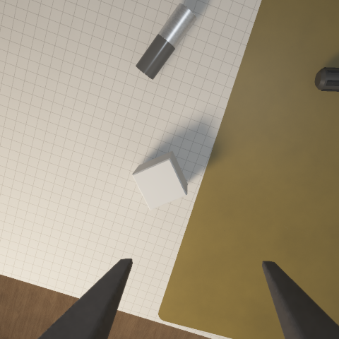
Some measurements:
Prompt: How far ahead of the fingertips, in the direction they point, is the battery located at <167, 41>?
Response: 16.2 cm

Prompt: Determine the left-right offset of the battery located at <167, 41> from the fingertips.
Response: left: 2.9 cm

